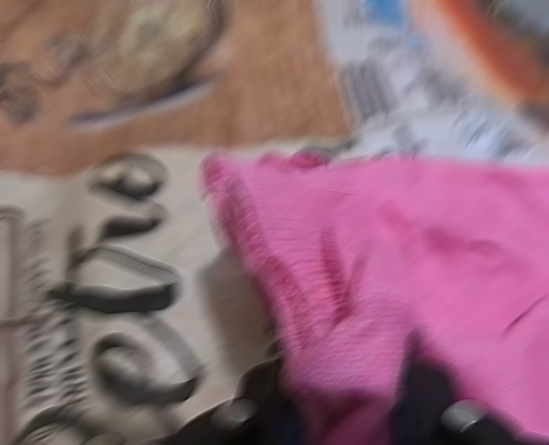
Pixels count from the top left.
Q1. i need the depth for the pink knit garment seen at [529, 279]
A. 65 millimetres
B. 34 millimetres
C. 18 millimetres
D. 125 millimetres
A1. D

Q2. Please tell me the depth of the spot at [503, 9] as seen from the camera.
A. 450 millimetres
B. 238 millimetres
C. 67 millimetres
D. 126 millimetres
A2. A

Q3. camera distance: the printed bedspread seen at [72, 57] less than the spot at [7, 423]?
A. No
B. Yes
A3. A

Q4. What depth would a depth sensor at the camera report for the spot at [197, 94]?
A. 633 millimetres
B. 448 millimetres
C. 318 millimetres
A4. C

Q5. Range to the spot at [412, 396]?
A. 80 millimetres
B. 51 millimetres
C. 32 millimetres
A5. A

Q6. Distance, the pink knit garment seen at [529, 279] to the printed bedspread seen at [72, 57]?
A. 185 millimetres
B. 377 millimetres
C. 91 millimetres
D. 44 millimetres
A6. B

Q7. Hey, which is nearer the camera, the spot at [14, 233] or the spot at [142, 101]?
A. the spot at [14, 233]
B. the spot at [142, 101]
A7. A

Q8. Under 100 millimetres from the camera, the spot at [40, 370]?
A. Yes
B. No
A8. B

